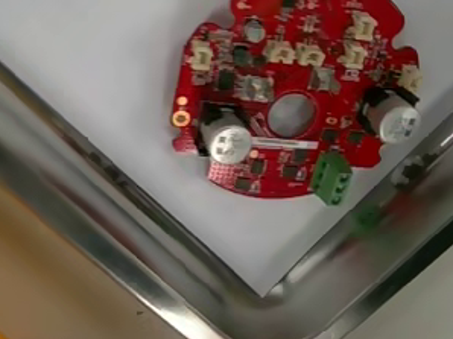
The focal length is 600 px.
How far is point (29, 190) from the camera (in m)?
0.20
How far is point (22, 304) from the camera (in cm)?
24.6
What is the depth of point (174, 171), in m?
0.23
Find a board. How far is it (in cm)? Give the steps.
Position in the image: (295, 88)
Opposite edges: (178, 75), (417, 95)
Apparent span = sqrt((417 - 178)**2 + (95 - 75)**2) = 240 px
Actual span ~ 8.9 cm
Distance from the camera = focal length * actual span / apparent span = 600 * 8.9 / 240 = 22.2 cm
